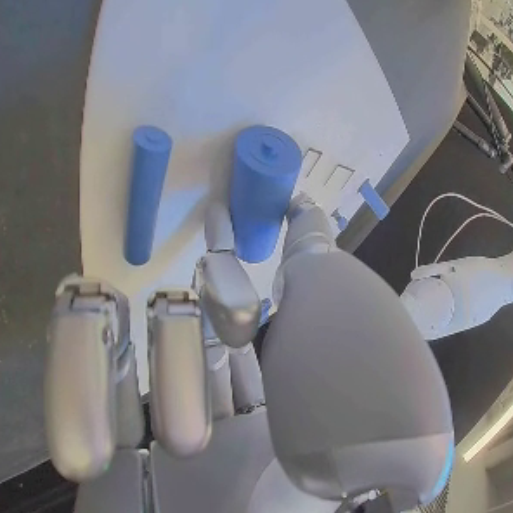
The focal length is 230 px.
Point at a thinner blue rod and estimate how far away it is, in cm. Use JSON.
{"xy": [148, 193], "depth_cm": 7.6}
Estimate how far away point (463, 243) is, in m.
0.61
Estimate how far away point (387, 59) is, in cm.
13.9
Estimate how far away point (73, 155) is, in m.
0.06
